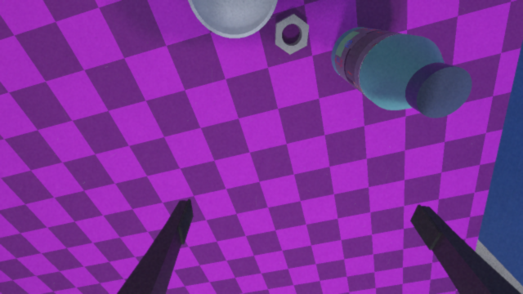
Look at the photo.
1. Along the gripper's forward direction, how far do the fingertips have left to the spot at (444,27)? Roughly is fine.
0.20m
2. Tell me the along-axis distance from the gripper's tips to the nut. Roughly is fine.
0.18m
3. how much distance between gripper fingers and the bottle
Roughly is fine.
0.11m
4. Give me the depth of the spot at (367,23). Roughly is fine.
0.26m
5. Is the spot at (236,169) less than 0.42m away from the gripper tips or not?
Yes
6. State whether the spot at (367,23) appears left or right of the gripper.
Right
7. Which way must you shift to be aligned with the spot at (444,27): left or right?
Right
